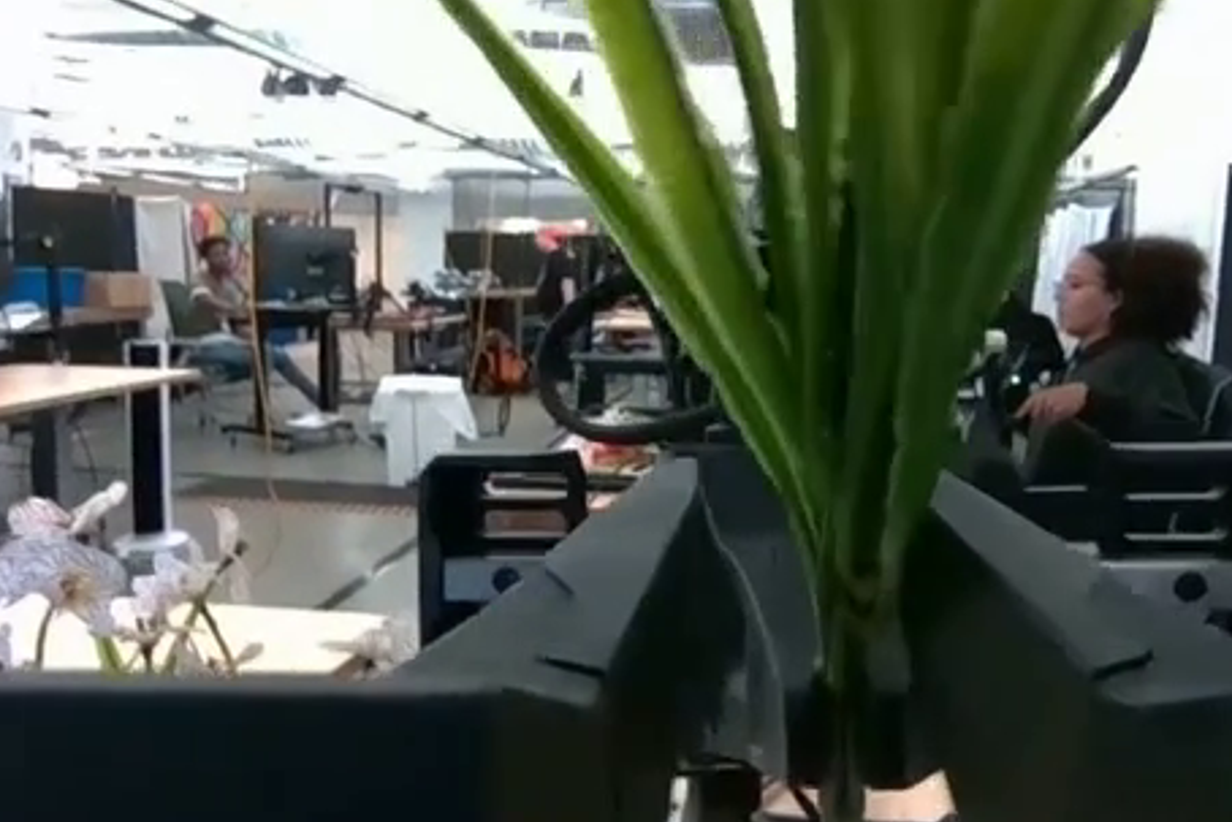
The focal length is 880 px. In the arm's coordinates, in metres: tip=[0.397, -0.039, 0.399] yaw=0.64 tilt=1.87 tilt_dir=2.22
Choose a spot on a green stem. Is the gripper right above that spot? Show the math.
Green stem: at (856, 264)
Spot straight below the gripper: (800, 690)
Offset right in the picture ≈ 0.003 m
Offset up in the picture ≈ -0.023 m, after correcting for the viewing angle (in raw pixels, the point is above the landing spot)
Picture right, in the arm's axes = (cos(yaw), sin(yaw)) = (cos(0.64), sin(0.64)) = (0.802, 0.597)
Picture up, in the arm's axes = (-sin(yaw), cos(yaw)) = (-0.597, 0.802)
Move = offset right × picture right + offset up × picture up = 0.003 × (0.802, 0.597) + (-0.023) × (-0.597, 0.802) = (0.016, -0.017) m
New position = tip + move = (0.397, -0.039) + (0.016, -0.017) = (0.413, -0.056) m
Length of the move = √(0.016² + (-0.017)²) = 0.023 m
Lined up (within 0.02 m)? 0.023 ≥ 0.02, so no
